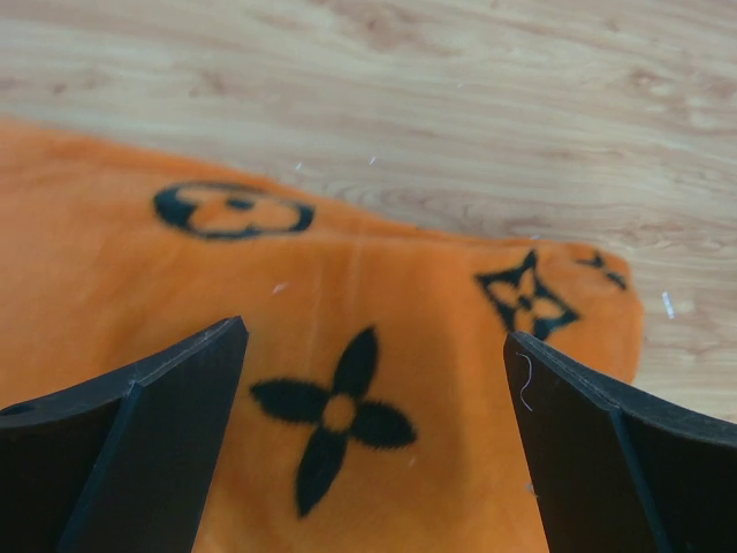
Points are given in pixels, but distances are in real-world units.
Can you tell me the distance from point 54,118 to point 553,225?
42.5cm

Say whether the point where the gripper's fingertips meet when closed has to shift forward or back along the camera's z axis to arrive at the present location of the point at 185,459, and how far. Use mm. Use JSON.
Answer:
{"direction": "back", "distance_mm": 41}

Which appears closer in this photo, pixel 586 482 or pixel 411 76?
pixel 586 482

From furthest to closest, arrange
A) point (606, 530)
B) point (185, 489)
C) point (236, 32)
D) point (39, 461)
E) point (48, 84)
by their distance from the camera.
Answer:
point (236, 32), point (48, 84), point (185, 489), point (606, 530), point (39, 461)

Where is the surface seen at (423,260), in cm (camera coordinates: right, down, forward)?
(2.0, -0.8, 18.5)

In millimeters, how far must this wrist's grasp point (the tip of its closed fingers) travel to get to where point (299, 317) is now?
28

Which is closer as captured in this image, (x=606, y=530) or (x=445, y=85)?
(x=606, y=530)

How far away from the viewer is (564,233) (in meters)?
0.426

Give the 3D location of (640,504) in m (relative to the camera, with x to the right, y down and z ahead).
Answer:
(0.043, 0.036, 0.072)

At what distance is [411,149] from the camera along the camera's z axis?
1.324 feet

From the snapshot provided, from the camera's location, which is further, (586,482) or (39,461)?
(586,482)

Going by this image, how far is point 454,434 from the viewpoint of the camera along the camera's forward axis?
163 mm

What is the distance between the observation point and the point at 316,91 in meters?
0.392

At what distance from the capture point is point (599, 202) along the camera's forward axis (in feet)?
1.461

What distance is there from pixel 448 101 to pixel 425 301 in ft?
1.013

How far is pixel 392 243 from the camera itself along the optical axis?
0.595ft

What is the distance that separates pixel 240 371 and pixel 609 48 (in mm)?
546

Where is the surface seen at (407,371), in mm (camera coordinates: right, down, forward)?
(11, 33, 163)

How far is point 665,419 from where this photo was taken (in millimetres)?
78

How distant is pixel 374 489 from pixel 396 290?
0.230ft

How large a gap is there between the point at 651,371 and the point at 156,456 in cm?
44.7

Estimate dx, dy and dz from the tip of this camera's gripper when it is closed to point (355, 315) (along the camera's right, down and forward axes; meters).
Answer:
(-0.007, -0.006, 0.013)

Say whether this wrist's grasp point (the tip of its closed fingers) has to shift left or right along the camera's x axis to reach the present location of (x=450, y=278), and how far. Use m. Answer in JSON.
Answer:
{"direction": "right", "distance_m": 0.032}

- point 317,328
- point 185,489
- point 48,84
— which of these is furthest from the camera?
point 48,84

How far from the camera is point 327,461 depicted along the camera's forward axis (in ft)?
0.480

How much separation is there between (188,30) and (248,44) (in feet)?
0.161

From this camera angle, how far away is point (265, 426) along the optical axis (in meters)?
0.145
